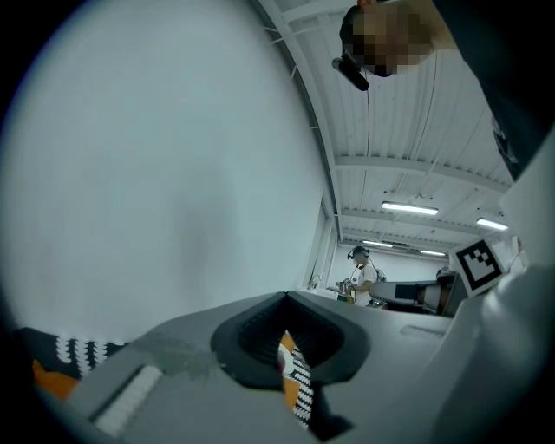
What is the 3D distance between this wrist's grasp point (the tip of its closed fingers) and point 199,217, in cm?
52.1

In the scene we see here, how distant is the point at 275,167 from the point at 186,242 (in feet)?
2.408

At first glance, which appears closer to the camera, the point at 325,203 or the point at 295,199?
the point at 295,199

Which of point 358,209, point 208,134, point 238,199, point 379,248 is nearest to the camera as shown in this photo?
point 208,134

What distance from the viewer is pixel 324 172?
213.3 centimetres

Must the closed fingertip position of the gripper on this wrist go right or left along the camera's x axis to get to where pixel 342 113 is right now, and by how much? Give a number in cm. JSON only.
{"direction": "right", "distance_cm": 68.3}

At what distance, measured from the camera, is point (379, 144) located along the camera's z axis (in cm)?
140.5

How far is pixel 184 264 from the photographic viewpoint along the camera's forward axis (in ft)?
1.424

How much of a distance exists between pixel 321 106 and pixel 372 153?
3.464 ft

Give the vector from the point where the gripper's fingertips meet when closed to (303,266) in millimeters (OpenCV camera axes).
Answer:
(243, 477, 1591)

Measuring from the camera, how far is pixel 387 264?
436.1 cm

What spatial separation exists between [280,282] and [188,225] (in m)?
0.952

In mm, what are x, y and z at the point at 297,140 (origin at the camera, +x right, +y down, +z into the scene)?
(126, -858, 1154)

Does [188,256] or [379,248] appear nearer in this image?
[188,256]

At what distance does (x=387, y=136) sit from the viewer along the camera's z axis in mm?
1244

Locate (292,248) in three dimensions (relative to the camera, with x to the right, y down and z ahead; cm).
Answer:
(7.7, 21.7, 130.9)

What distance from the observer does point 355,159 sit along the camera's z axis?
1735mm

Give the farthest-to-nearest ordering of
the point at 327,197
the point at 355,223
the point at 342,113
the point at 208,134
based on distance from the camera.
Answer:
the point at 355,223 → the point at 327,197 → the point at 342,113 → the point at 208,134

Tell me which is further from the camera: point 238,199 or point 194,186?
point 238,199

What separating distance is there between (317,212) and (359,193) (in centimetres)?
137.8

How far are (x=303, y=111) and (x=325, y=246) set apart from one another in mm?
2894

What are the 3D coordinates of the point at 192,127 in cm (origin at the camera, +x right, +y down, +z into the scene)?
(-36.0, -38.8, 37.3)

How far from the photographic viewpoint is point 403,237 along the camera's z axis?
12.315 ft

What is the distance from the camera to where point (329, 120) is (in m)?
1.347

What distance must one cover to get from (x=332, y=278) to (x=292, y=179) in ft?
15.659

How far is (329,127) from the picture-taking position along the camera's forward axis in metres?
1.442

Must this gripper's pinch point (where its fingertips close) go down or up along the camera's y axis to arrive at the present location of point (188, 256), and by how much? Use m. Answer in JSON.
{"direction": "down", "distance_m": 0.064}
